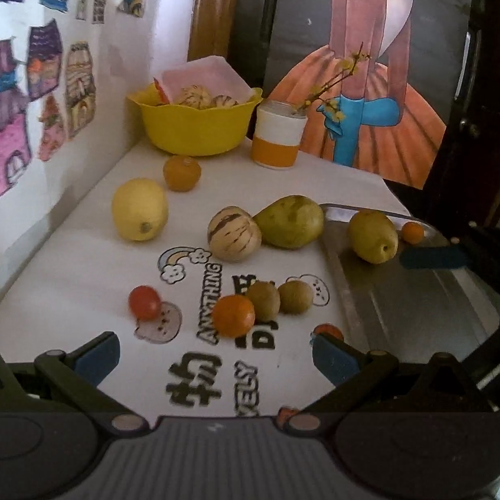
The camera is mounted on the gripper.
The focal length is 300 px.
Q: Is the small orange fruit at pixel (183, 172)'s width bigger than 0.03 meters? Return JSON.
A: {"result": true}
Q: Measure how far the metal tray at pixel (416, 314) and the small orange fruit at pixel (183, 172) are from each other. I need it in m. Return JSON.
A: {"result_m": 0.299}
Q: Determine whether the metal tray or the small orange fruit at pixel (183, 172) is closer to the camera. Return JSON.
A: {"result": "metal tray"}
